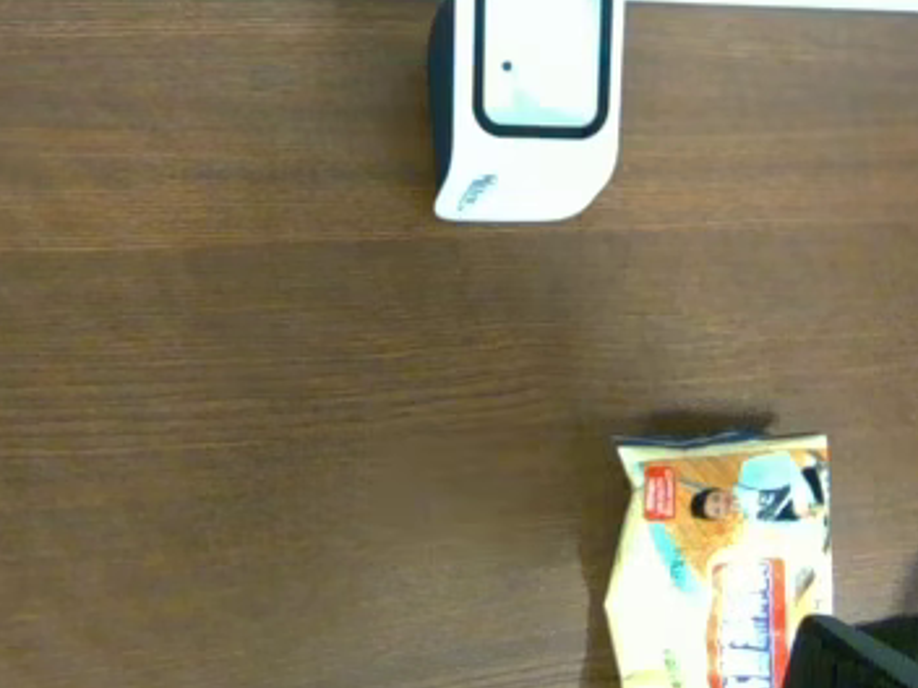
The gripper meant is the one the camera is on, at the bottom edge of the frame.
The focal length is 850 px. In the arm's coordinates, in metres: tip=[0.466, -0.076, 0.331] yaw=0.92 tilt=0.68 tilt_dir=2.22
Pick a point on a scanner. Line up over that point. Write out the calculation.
Scanner: pixel (528, 76)
Spot straight below the gripper: (228, 566)
Gap right in the image ≈ 0.133 m
Gap up in the image ≈ 0.240 m
Image right, in the arm's axes = (cos(yaw), sin(yaw)) = (cos(0.92), sin(0.92)) = (0.606, 0.796)
Image up, in the arm's axes = (-sin(yaw), cos(yaw)) = (-0.796, 0.606)
Move = gap right × image right + gap up × image up = 0.133 × (0.606, 0.796) + 0.240 × (-0.796, 0.606) = (-0.110, 0.251) m
Goal = tip + move = (0.466, -0.076) + (-0.110, 0.251) = (0.356, 0.175) m
Length of the move = √((-0.110)² + 0.251²) = 0.274 m
Lined up before moving (within 0.02 m)? 0.274 ≥ 0.02, so no
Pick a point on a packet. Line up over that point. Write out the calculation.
Packet: pixel (718, 658)
Spot straight below the gripper: (228, 566)
Gap right in the image ≈ 0.256 m
Gap up in the image ≈ -0.047 m
Image right, in the arm's axes = (cos(yaw), sin(yaw)) = (cos(0.92), sin(0.92)) = (0.606, 0.796)
Image up, in the arm's axes = (-sin(yaw), cos(yaw)) = (-0.796, 0.606)
Move = gap right × image right + gap up × image up = 0.256 × (0.606, 0.796) + (-0.047) × (-0.796, 0.606) = (0.193, 0.175) m
Goal = tip + move = (0.466, -0.076) + (0.193, 0.175) = (0.659, 0.099) m
Length of the move = √(0.193² + 0.175²) = 0.261 m
Lined up before moving (within 0.02 m)? 0.261 ≥ 0.02, so no
